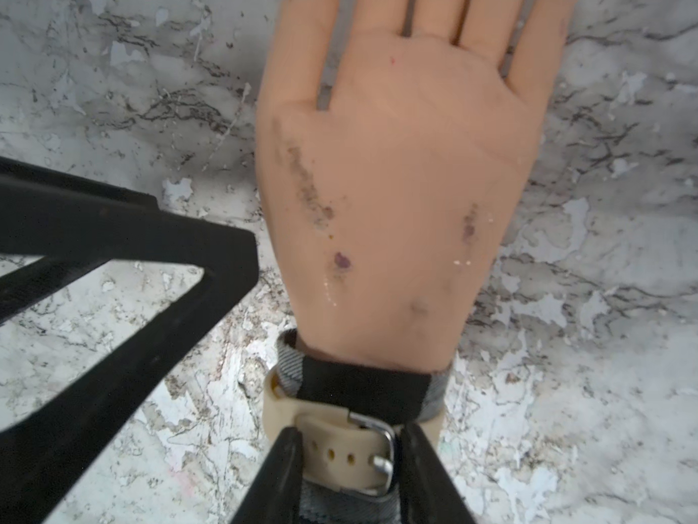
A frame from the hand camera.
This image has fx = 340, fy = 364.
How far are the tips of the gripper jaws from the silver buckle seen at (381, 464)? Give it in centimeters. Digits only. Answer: 1.4
